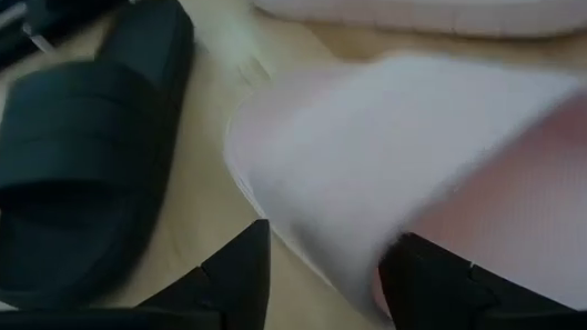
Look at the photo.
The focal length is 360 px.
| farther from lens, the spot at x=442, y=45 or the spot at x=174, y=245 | the spot at x=442, y=45 |
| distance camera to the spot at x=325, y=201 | 12.8 centimeters |
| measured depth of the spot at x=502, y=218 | 14.2 centimeters |
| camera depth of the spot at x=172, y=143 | 22.7 centimeters |
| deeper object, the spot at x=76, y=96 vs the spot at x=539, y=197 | the spot at x=76, y=96 |
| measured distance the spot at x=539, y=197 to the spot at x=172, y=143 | 19.6 centimeters |
